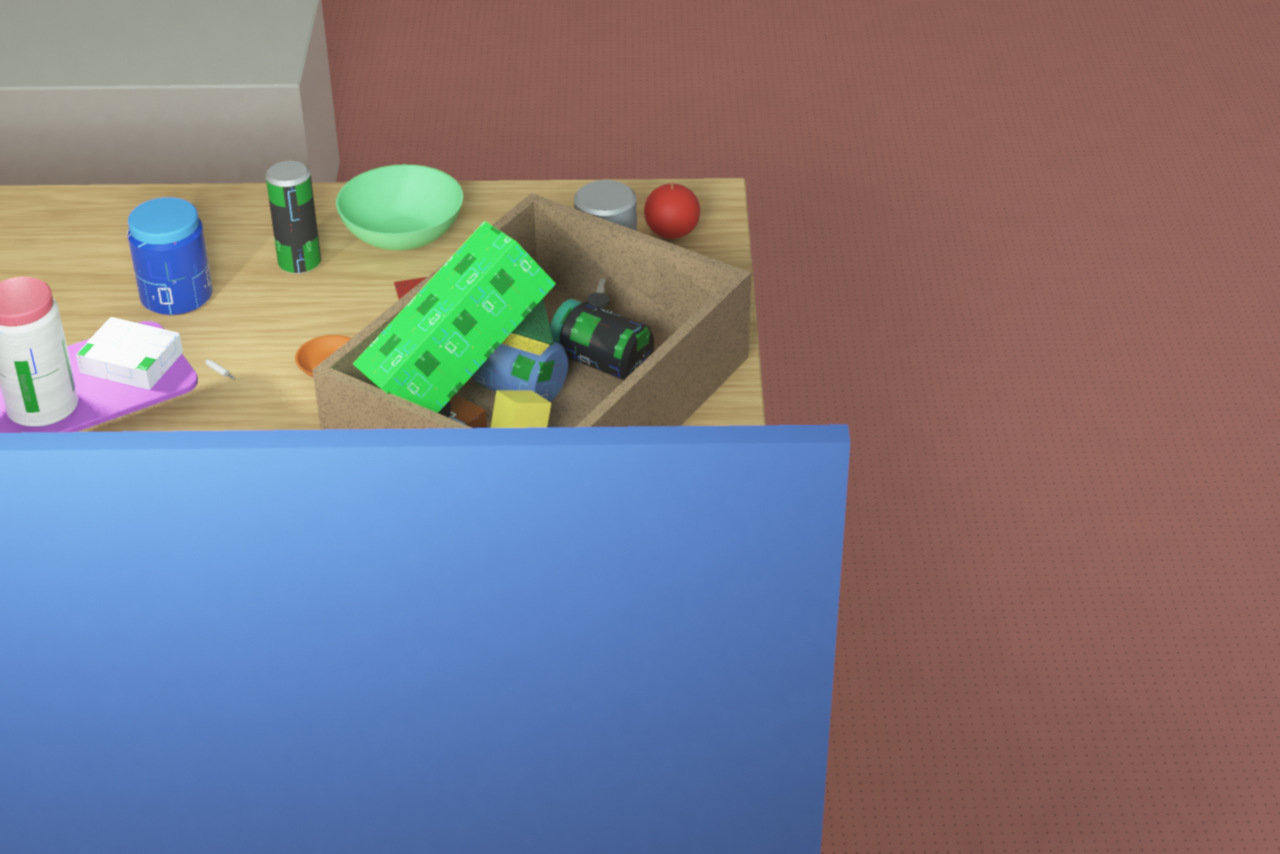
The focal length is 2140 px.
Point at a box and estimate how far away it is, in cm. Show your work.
Location: (456, 320)
Edges: (391, 392), (522, 249)
Size in pixels = √((522 − 391)² + (392 − 249)²) = 194 px
Physical size ≈ 20.3 cm
Distance from the camera = focal length × physical size ÷ size in pixels = 2140 × 20.3 ÷ 194 = 223.9 cm
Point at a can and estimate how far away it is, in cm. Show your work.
Location: (293, 217)
Edges: (286, 161), (300, 273)
Size in pixels = √((300 − 286)² + (273 − 161)²) = 113 px
Physical size ≈ 13.9 cm
Distance from the camera = focal length × physical size ÷ size in pixels = 2140 × 13.9 ÷ 113 = 263.2 cm
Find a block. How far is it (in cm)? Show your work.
Location: (520, 410)
Edges: (494, 409), (549, 409)
Size in pixels = 549 − 494 = 55 px
Physical size ≈ 5.9 cm
Distance from the camera = focal length × physical size ÷ size in pixels = 2140 × 5.9 ÷ 55 = 229.6 cm
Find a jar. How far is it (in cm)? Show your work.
Location: (601, 338)
Edges: (590, 366), (611, 312)
Size in pixels = √((611 − 590)² + (366 − 312)²) = 58 px
Physical size ≈ 6.5 cm
Distance from the camera = focal length × physical size ÷ size in pixels = 2140 × 6.5 ÷ 58 = 239.8 cm
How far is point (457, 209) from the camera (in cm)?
260.9
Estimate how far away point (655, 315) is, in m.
2.49
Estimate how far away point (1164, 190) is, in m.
4.03
